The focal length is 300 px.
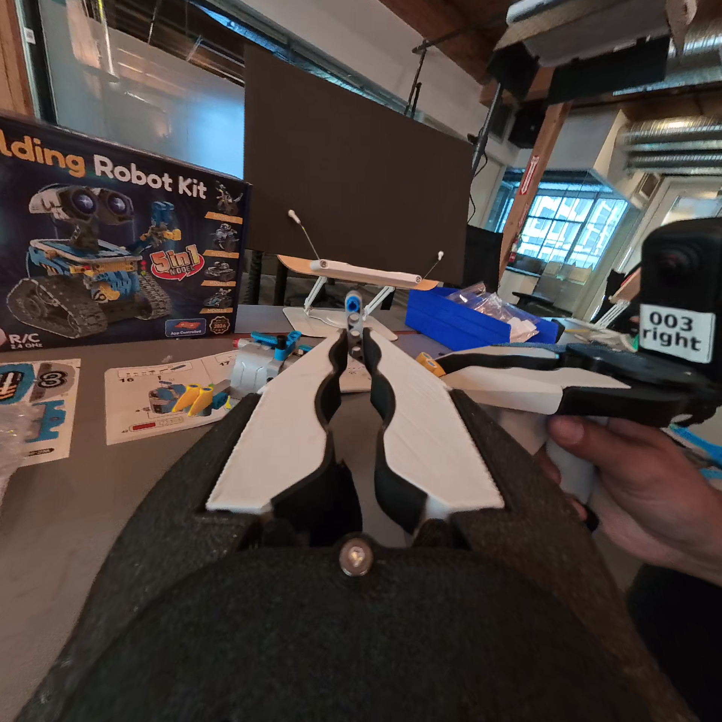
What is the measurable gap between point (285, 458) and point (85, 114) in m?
4.280

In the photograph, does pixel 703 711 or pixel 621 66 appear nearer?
pixel 703 711

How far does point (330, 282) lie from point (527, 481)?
295.6 centimetres

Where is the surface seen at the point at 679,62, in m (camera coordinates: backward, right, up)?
(-2.440, 2.564, 2.400)

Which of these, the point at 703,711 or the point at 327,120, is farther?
the point at 327,120

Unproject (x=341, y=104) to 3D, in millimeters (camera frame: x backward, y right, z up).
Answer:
(-495, -32, 419)

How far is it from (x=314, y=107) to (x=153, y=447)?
53.0 centimetres

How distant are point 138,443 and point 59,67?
4123 millimetres

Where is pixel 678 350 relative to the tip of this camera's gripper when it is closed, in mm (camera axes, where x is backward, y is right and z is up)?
(-32, 194, -8)

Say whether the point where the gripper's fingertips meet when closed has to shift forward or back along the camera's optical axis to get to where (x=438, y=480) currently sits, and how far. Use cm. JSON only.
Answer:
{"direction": "back", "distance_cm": 8.4}

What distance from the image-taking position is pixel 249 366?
0.202 metres

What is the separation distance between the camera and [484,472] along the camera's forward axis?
70 millimetres

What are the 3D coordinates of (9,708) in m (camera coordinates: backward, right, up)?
(-0.122, -0.141, -0.140)

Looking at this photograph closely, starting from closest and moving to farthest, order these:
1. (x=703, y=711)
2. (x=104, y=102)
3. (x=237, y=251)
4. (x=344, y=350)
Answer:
(x=344, y=350) → (x=703, y=711) → (x=237, y=251) → (x=104, y=102)

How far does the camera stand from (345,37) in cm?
321.4

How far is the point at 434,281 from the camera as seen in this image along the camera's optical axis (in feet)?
2.014

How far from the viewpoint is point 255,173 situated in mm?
446

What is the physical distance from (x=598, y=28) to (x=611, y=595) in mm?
975

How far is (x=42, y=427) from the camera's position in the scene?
0.248 metres

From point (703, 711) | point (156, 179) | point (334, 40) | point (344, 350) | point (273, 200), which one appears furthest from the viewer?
point (334, 40)

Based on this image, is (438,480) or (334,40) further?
(334,40)

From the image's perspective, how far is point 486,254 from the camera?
1851mm

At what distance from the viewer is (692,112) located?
3.863 meters

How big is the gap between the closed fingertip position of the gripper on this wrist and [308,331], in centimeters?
43.2

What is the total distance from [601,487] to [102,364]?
1.569ft

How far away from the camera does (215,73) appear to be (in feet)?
10.569

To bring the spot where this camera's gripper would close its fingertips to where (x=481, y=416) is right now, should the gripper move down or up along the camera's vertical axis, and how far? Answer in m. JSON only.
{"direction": "down", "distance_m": 0.030}
